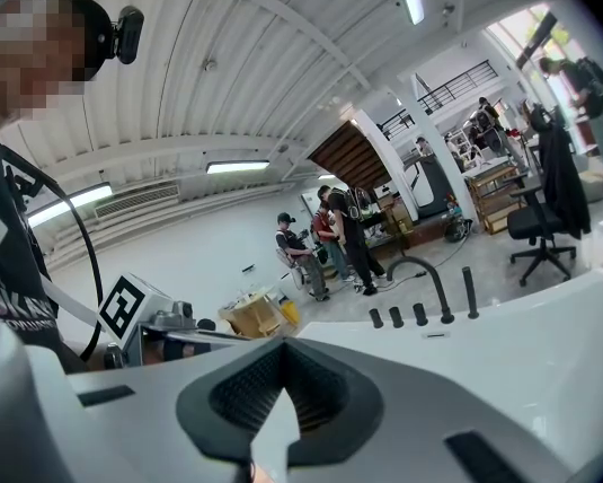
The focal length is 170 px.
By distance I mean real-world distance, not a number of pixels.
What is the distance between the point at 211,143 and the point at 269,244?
2.21 metres

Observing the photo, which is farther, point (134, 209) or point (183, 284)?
point (183, 284)

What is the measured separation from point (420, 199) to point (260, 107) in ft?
9.08

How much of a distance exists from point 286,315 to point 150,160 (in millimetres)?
2461

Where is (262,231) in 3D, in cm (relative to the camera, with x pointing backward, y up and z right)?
(-346.1, 20.6, -81.8)

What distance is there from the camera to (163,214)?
194.5cm

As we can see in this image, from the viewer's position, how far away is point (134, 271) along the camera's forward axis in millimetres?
1728

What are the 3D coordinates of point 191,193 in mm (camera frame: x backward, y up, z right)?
(-2479, 839, -1843)

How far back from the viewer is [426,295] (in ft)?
4.34

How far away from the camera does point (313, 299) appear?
261.9 centimetres

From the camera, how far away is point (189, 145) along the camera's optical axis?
1.45 metres

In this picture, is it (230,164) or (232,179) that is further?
(232,179)

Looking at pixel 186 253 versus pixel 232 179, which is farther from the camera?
pixel 232 179

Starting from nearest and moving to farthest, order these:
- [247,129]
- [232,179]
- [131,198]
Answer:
1. [131,198]
2. [247,129]
3. [232,179]

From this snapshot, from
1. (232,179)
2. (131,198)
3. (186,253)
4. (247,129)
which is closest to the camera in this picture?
(131,198)

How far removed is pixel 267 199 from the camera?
3.88 meters

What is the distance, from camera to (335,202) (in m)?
1.88

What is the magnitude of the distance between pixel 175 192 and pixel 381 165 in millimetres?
4096

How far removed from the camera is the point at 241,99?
4.795 feet

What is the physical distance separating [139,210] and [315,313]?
105.59 inches

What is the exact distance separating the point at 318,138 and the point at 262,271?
103.92 inches

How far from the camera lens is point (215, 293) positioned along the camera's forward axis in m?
2.44

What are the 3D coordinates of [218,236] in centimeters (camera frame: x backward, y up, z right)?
(-280.4, 10.4, -148.1)
